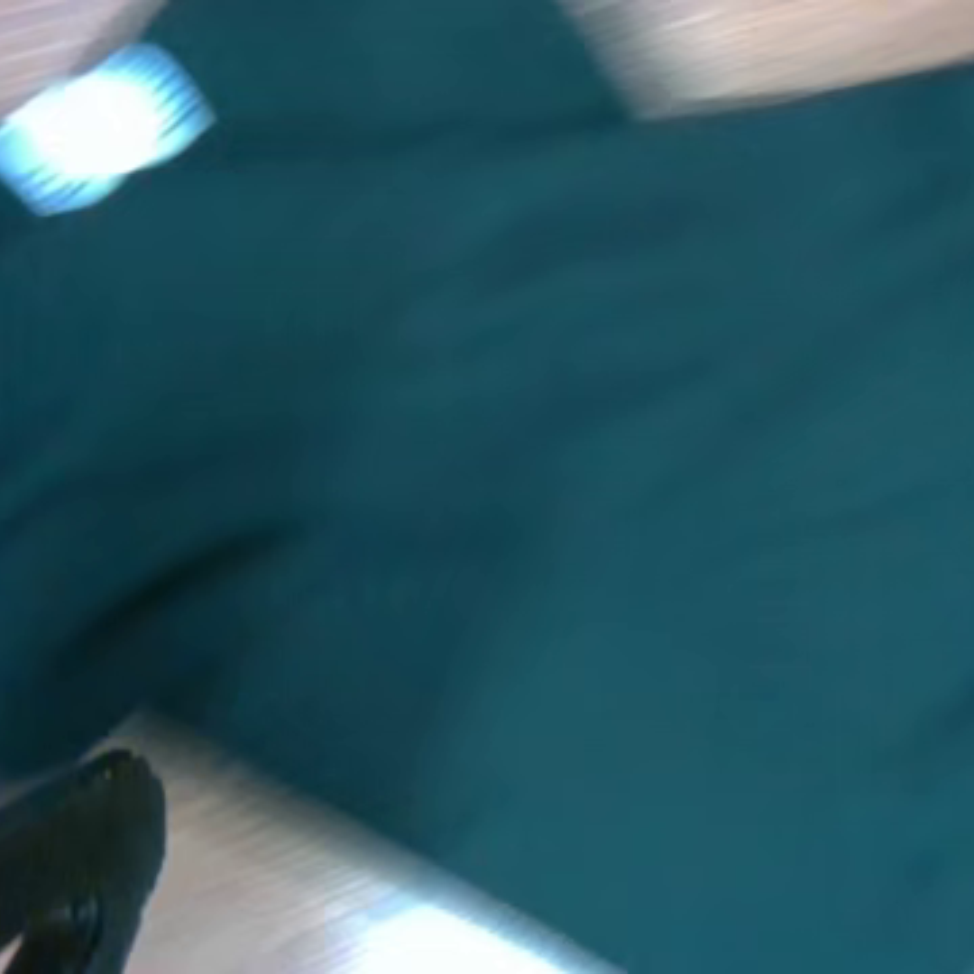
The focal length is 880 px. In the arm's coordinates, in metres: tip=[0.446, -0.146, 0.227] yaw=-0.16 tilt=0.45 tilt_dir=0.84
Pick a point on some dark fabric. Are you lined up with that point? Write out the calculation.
Dark fabric: at (569, 458)
Spot straight below the gripper: (426, 529)
Gap right in the image ≈ 0.053 m
Gap up in the image ≈ 0.025 m
Image right, in the arm's axes = (cos(yaw), sin(yaw)) = (cos(-0.16), sin(-0.16)) = (0.987, -0.159)
Image up, in the arm's axes = (-sin(yaw), cos(yaw)) = (0.159, 0.987)
Move = gap right * image right + gap up * image up = 0.053 * (0.987, -0.159) + 0.025 * (0.159, 0.987) = (0.056, 0.016) m
New position = tip + move = (0.446, -0.146) + (0.056, 0.016) = (0.502, -0.130) m
Distance to move = sqrt(0.056^2 + 0.016^2) = 0.058 m
Lined up (within 0.02 m)? 0.058 >= 0.02, so no
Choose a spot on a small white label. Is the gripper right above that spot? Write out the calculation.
Small white label: at (112, 123)
Spot straight below the gripper: (426, 529)
Gap right in the image ≈ -0.099 m
Gap up in the image ≈ 0.133 m
Image right, in the arm's axes = (cos(yaw), sin(yaw)) = (cos(-0.16), sin(-0.16)) = (0.987, -0.159)
Image up, in the arm's axes = (-sin(yaw), cos(yaw)) = (0.159, 0.987)
Move = gap right * image right + gap up * image up = -0.099 * (0.987, -0.159) + 0.133 * (0.159, 0.987) = (-0.077, 0.147) m
New position = tip + move = (0.446, -0.146) + (-0.077, 0.147) = (0.369, 0.001) m
Distance to move = sqrt((-0.077)^2 + 0.147^2) = 0.166 m
Lined up (within 0.02 m)? 0.166 >= 0.02, so no
